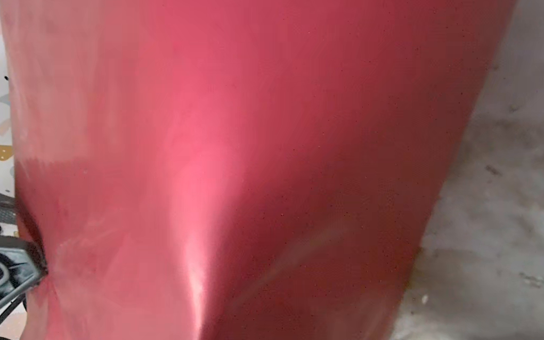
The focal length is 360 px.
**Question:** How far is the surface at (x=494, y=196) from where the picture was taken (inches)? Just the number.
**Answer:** 3.6

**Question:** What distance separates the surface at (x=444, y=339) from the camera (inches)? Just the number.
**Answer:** 3.9

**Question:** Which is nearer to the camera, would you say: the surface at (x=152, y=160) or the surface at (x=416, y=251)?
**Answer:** surface at (x=152, y=160)

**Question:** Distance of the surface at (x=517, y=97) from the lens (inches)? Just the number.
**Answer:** 3.5

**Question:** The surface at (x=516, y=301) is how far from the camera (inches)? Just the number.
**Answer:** 3.4

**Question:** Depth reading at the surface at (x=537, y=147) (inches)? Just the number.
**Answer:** 3.4

